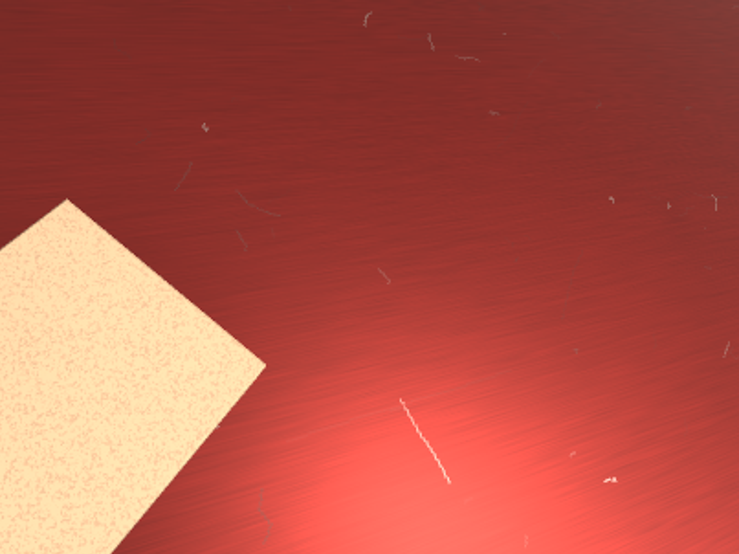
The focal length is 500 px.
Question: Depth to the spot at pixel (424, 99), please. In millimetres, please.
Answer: 240

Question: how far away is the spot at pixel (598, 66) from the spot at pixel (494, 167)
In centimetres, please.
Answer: 11.2

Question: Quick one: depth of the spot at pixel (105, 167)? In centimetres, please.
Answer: 17.2

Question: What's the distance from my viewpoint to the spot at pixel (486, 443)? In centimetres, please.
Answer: 18.5

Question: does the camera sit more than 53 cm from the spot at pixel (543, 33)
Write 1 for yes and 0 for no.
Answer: 0

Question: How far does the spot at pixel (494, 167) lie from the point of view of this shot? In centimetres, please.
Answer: 23.8

